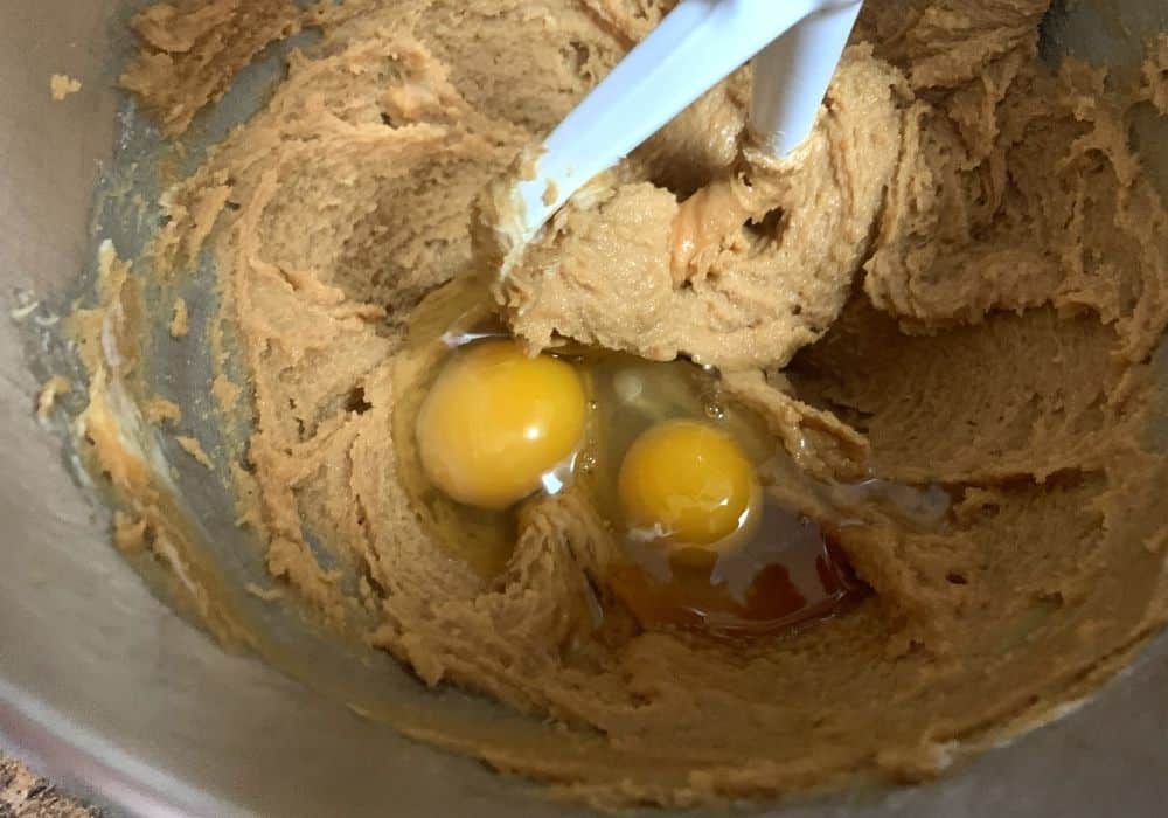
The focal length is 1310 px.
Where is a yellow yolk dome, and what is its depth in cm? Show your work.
Location: (499, 423)
Edge pixels: (430, 479), (570, 365)
Size in the image = sqrt((570 - 430)**2 + (479 - 365)**2) = 181 px
True size ~ 3.9 cm
Distance = focal length * true size / size in the image = 1310 * 3.9 / 181 = 28.2 cm
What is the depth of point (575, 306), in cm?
27.4
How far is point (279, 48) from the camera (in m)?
0.286
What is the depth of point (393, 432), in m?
0.289
